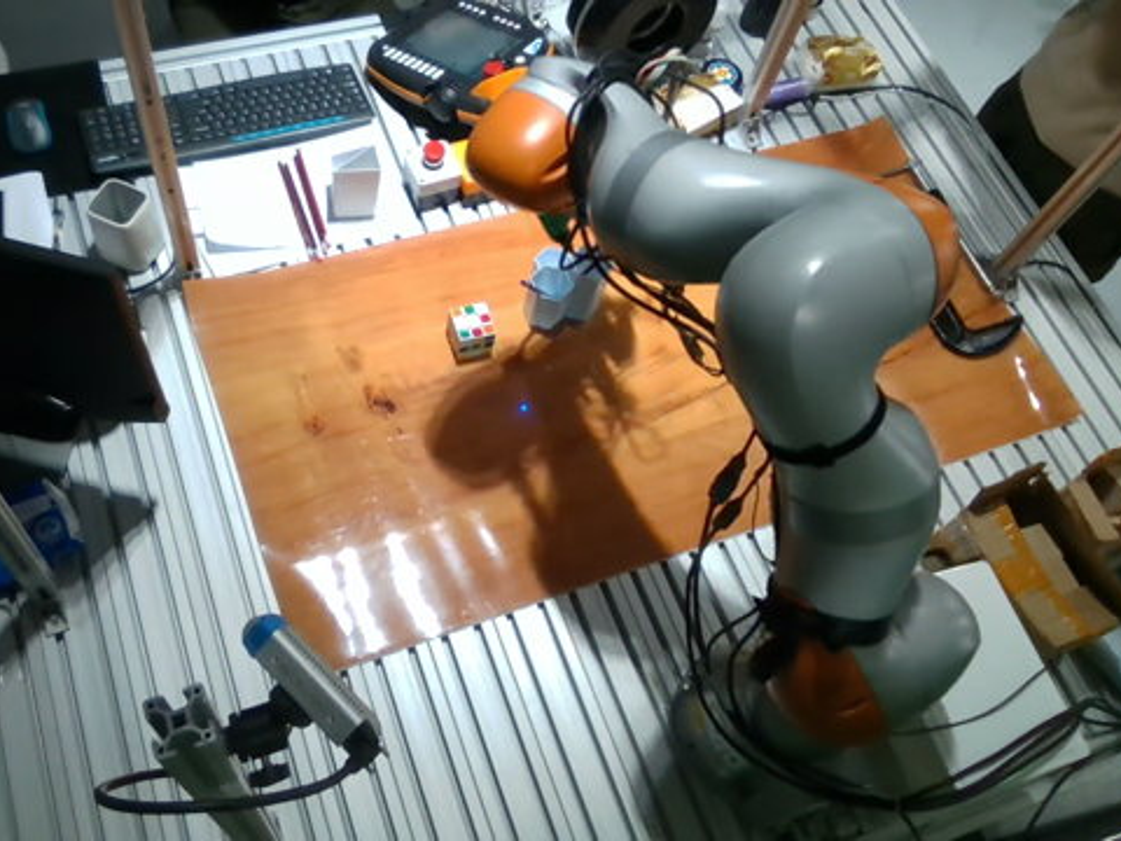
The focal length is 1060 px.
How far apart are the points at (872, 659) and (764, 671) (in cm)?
10.0
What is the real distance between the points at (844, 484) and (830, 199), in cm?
23.2
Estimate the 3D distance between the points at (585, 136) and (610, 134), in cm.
9.1
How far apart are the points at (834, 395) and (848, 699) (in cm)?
29.9
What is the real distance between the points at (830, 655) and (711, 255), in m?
0.367
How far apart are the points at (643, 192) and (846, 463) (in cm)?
29.3
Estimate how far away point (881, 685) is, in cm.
93.9
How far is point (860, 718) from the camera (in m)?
0.947
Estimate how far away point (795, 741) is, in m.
0.978
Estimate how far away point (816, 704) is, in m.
0.949
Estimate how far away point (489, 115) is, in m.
1.086
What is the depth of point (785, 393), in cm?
82.0
